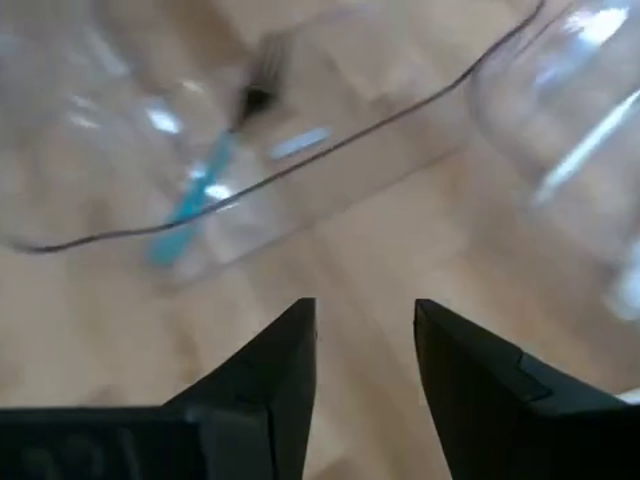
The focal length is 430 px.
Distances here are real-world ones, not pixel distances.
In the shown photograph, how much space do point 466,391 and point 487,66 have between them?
28.9cm

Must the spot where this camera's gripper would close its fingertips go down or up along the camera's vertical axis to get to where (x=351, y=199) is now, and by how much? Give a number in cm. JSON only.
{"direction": "up", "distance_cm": 4.4}

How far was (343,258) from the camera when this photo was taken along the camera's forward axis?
267 millimetres

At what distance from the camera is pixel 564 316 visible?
240 millimetres

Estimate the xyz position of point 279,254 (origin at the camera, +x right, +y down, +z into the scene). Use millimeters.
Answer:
(-25, 9, 272)

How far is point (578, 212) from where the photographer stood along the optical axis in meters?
0.26

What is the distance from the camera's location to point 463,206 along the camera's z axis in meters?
0.27

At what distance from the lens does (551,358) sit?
0.23 meters

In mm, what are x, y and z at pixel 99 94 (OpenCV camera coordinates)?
(-167, -110, 328)

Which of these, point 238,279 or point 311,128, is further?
point 311,128

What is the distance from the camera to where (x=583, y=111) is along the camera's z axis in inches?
11.03

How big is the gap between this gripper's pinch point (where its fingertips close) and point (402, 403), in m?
0.15

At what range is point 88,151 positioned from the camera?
12.27 inches

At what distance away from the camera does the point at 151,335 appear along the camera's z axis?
0.860 ft

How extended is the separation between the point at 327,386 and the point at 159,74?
0.26 meters

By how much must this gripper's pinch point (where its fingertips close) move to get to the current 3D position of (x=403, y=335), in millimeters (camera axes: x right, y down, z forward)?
(35, 37, 139)

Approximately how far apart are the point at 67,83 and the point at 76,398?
0.23 m

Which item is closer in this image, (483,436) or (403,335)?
(483,436)

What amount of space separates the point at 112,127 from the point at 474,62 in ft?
0.87

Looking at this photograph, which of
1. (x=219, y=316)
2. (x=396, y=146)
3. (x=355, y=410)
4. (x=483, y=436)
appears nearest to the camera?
(x=483, y=436)

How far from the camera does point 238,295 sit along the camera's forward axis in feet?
0.87

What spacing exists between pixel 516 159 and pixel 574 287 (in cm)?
8.8

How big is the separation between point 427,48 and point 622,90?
0.13 meters

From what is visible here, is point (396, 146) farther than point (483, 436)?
Yes

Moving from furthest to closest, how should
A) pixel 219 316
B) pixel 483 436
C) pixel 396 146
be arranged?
1. pixel 396 146
2. pixel 219 316
3. pixel 483 436

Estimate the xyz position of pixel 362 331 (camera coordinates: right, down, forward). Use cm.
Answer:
(2.5, 5.3, 25.1)

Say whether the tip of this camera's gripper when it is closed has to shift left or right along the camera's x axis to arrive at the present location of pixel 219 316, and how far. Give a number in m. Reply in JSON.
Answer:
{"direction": "left", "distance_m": 0.074}
